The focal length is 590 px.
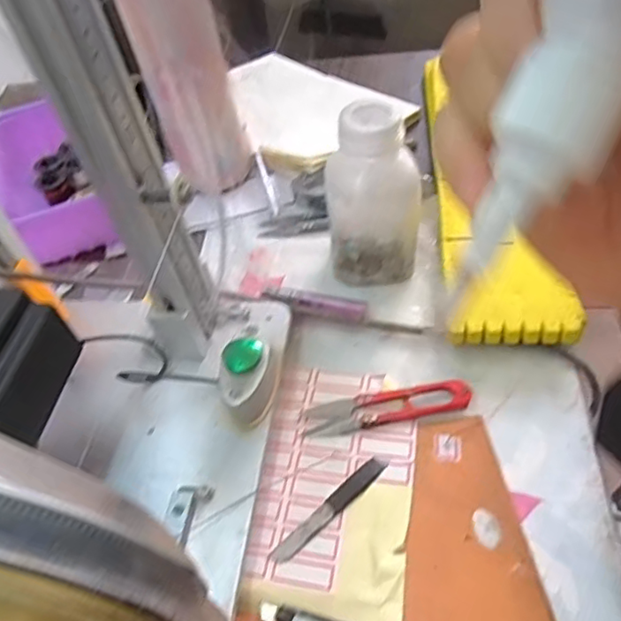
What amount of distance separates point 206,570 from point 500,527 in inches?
5.97

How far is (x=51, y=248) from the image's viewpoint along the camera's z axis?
490mm

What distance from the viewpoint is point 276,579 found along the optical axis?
0.301 m

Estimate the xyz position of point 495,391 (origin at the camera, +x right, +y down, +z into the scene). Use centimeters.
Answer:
(11.2, 4.9, 35.6)

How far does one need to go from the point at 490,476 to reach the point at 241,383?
148 millimetres

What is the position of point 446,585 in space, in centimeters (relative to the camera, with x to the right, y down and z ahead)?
(6.7, 13.5, 29.1)

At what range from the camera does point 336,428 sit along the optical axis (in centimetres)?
35.2

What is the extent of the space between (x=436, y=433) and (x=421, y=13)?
1671 millimetres

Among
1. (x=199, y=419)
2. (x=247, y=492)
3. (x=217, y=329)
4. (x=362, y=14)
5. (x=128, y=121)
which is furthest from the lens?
(x=362, y=14)

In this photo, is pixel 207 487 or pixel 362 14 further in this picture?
pixel 362 14

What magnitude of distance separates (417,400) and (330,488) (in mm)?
74

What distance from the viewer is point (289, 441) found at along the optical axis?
352 mm

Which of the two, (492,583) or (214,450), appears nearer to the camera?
(492,583)

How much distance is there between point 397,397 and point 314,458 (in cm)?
6.2

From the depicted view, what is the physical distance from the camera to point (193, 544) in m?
0.301

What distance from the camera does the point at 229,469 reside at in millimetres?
327

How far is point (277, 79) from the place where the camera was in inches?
24.24

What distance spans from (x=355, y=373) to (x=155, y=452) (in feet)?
0.434

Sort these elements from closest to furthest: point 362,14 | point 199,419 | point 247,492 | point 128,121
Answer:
point 128,121 → point 247,492 → point 199,419 → point 362,14

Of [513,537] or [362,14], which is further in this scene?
[362,14]

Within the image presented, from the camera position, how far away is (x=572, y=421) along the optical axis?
0.339 m

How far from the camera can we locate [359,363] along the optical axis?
386 mm

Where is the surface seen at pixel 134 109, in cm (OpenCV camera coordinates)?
(-8.5, -9.8, 28.4)
